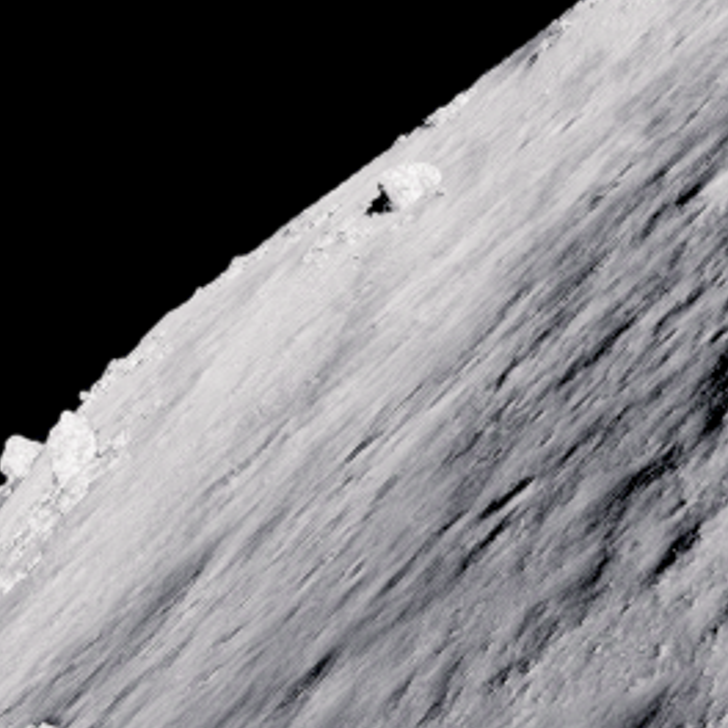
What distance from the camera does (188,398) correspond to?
46.0 meters

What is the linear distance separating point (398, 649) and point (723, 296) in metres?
7.42

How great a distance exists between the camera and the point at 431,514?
16734 millimetres

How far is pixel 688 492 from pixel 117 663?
59.9ft

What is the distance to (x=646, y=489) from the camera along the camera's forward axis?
39.1 ft

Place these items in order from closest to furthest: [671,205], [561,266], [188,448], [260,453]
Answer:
[671,205]
[561,266]
[260,453]
[188,448]

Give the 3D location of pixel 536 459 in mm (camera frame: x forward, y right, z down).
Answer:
(15291, 2602, 1349)

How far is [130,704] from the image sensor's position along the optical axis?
20866 millimetres

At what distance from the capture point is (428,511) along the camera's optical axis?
1694cm

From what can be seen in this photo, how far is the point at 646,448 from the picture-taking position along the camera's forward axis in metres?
12.8

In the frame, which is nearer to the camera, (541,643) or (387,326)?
(541,643)

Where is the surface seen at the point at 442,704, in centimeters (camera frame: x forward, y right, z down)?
(1128, 76, 372)

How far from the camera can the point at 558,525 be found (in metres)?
12.8

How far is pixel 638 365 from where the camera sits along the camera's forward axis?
15374 mm

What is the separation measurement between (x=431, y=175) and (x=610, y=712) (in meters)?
40.7

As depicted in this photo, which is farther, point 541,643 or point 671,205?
point 671,205

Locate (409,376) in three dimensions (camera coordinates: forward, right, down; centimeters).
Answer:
(2703, 117, 17)

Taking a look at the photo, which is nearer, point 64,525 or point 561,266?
point 561,266

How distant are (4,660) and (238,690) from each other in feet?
73.1

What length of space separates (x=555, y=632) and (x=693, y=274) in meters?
8.53

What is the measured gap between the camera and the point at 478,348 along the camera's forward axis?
78.8 feet

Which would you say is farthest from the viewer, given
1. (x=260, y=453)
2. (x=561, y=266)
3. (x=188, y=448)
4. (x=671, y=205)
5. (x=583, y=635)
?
(x=188, y=448)

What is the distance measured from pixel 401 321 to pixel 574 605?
2321cm
